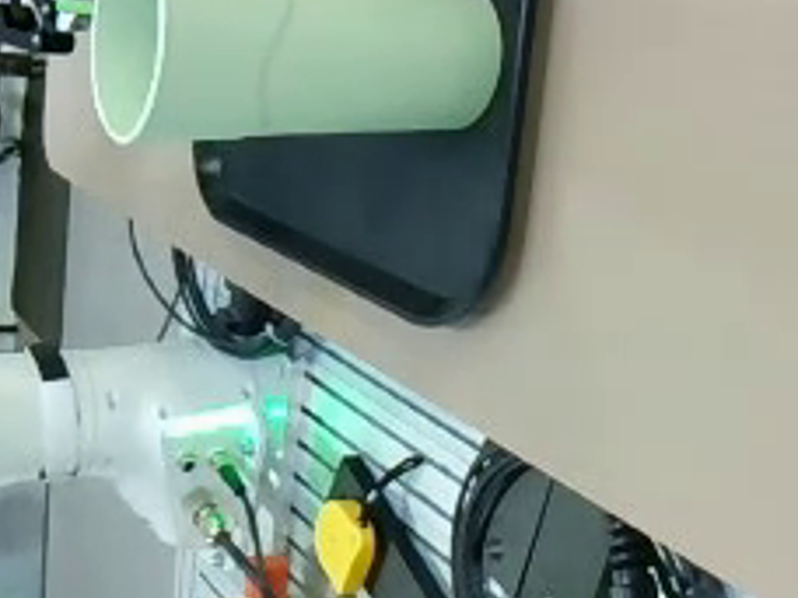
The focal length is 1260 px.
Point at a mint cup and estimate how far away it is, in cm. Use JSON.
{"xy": [229, 40], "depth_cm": 45.8}
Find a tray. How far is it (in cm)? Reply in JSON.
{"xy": [393, 215], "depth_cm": 61.8}
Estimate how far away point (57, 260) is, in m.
4.295
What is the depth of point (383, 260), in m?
0.628
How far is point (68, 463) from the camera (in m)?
1.033
